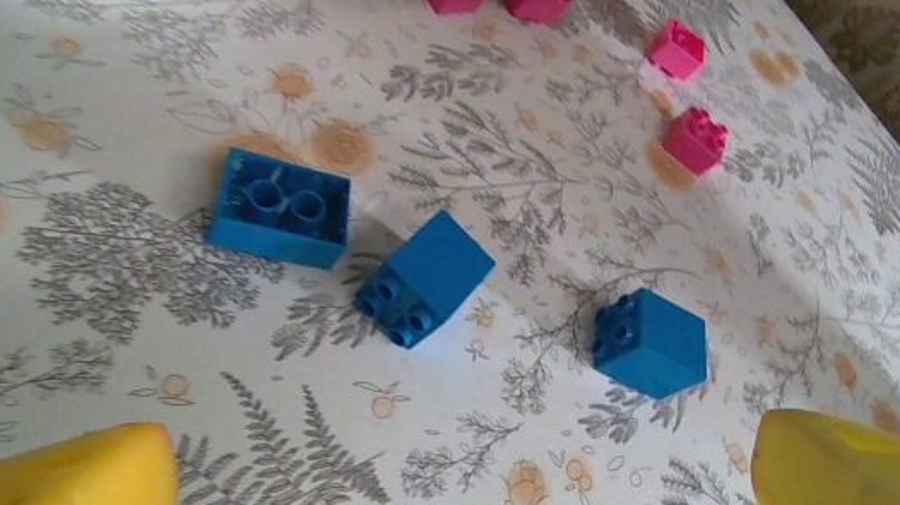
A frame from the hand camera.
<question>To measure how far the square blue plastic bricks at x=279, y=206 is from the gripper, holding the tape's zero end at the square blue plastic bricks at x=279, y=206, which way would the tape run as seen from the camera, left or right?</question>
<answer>Right.</answer>
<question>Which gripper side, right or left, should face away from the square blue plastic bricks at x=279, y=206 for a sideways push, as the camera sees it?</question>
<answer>Right.</answer>
